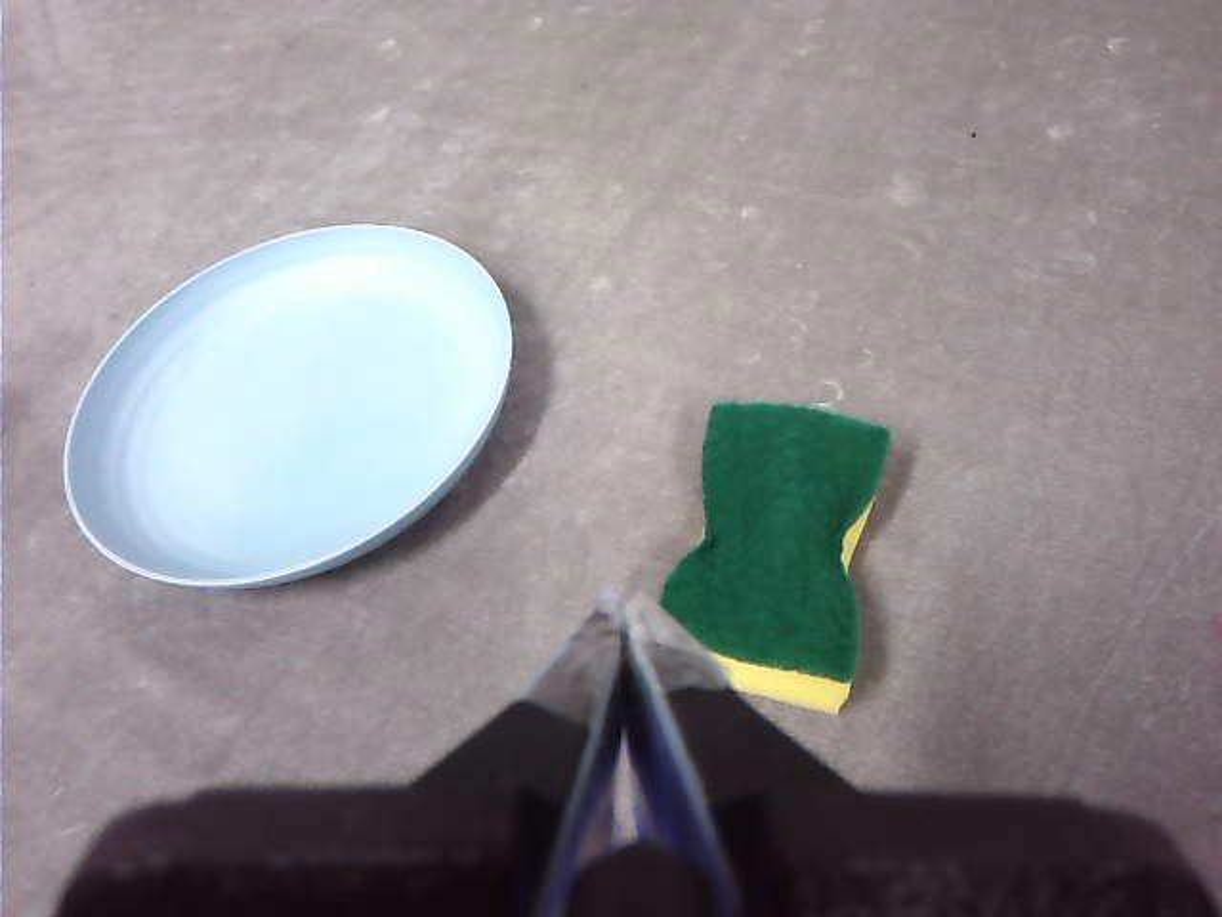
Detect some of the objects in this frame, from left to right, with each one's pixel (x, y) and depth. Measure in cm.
light blue plate: [298, 402]; 39.9 cm
green and yellow sponge: [789, 490]; 30.0 cm

